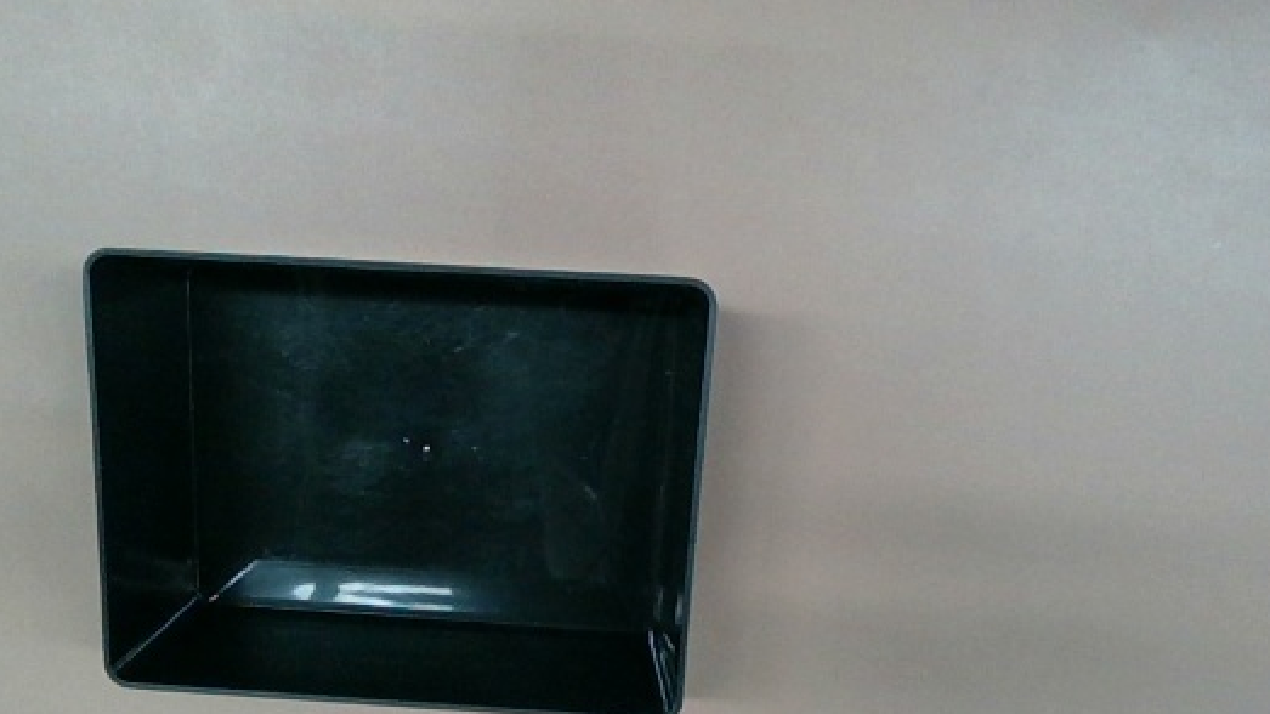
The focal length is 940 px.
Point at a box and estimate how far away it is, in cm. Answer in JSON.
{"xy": [392, 482], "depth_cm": 59.2}
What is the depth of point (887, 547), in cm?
58.8
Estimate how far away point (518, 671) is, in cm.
54.4
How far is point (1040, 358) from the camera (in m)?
0.56
